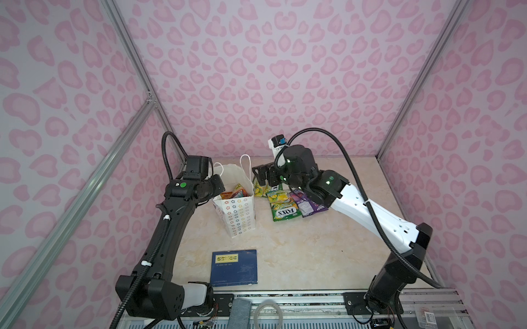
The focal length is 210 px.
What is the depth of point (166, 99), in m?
0.97
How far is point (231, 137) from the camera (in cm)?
114.9
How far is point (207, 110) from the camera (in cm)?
102.6
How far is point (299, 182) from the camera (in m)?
0.54
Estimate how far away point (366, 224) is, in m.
0.47
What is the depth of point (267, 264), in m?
0.84
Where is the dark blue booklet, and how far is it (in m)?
(238, 263), 0.841 m
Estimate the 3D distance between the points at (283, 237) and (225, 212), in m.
0.31
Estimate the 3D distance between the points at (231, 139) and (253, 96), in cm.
28.8
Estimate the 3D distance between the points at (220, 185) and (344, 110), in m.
0.73
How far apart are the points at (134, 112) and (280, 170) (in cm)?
68.3
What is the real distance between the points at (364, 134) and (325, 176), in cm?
79.1
